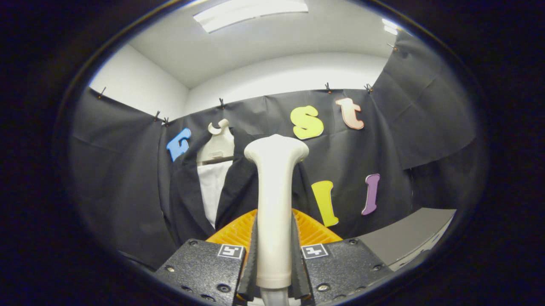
Operator: Who is nearer to the camera, the white shirt at x=213, y=185 or the spot at pixel x=271, y=166?
Robot: The spot at pixel x=271, y=166.
Operator: Seen from the camera, which is farther off, the garment steamer at x=274, y=199 or the spot at pixel x=305, y=117?
Robot: The spot at pixel x=305, y=117.
Operator: Need to know if the spot at pixel x=230, y=205 is further from the camera than the spot at pixel x=161, y=153. Write 1 for yes and 0 for no.
Robot: 0
Operator: Depth of the spot at pixel x=195, y=86 from the viewer?
Robot: 62.7 in.
Operator: Distance between the garment steamer at x=274, y=199 and the white shirt at x=213, y=185 please
Robot: 9.8 in.
